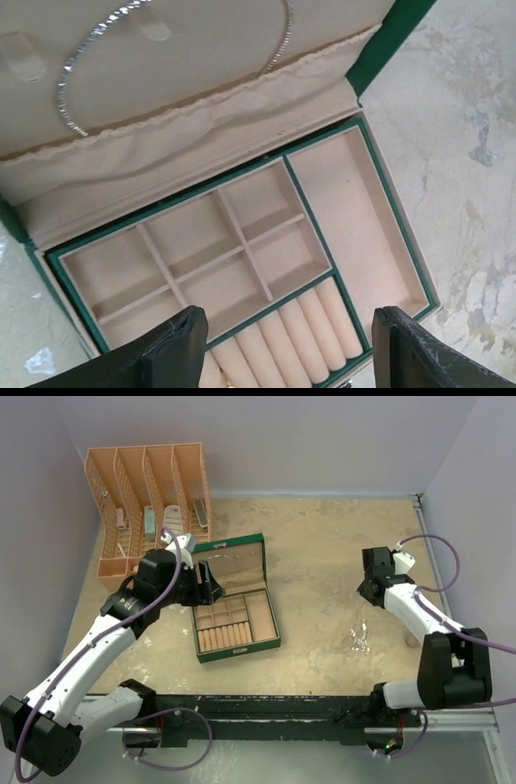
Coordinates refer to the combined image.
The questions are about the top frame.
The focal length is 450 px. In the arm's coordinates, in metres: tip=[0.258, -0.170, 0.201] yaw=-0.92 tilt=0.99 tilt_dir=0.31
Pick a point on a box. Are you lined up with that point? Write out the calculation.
Box: at (287, 377)
Going straight down, the gripper lands at: (200, 296)
Gap right in the image ≈ 0.057 m
Gap up in the image ≈ -0.054 m
Image right, in the arm's axes = (cos(yaw), sin(yaw)) = (cos(-0.92), sin(-0.92)) = (0.606, -0.796)
Image up, in the arm's axes = (-sin(yaw), cos(yaw)) = (0.796, 0.606)
Move = gap right × image right + gap up × image up = 0.057 × (0.606, -0.796) + (-0.054) × (0.796, 0.606) = (-0.008, -0.078) m
Target = tip + move = (0.258, -0.170) + (-0.008, -0.078) = (0.250, -0.248) m
Distance to move = √((-0.008)² + (-0.078)²) = 0.078 m
Lined up (within 0.02 m)? 0.078 ≥ 0.02, so no
